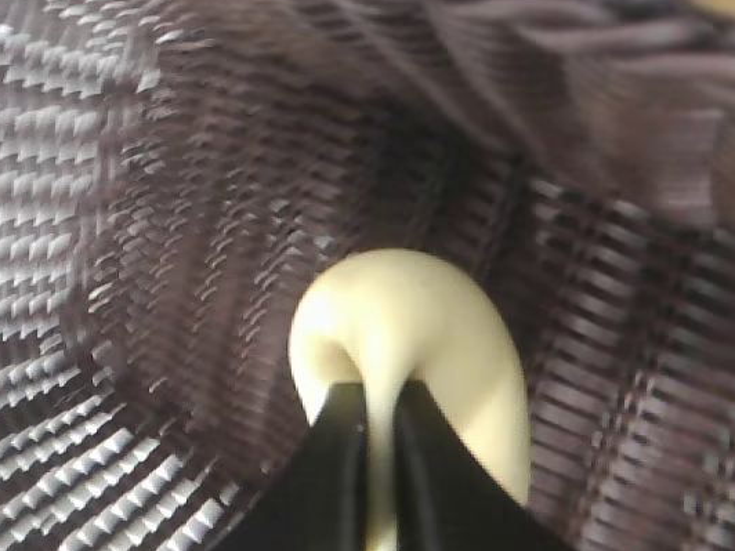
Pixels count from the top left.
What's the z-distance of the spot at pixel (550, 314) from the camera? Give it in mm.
188 millimetres
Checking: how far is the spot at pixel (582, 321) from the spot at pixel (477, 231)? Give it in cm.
4 centimetres
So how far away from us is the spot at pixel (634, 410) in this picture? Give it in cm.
18 centimetres
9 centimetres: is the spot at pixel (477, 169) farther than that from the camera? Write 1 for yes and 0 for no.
1
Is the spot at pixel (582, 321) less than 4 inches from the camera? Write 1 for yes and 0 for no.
0
